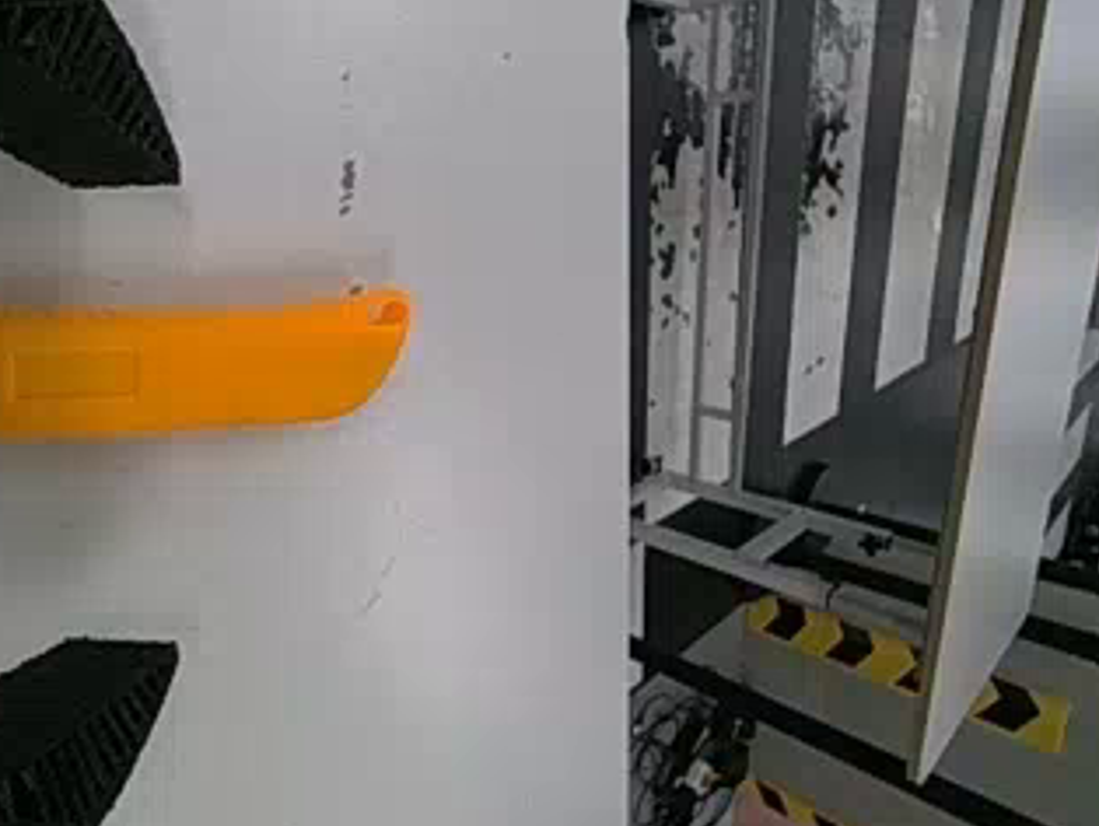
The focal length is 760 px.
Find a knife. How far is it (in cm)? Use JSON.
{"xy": [141, 369], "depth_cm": 17.0}
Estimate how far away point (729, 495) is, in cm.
159.9
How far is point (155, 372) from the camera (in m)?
0.172
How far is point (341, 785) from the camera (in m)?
0.262
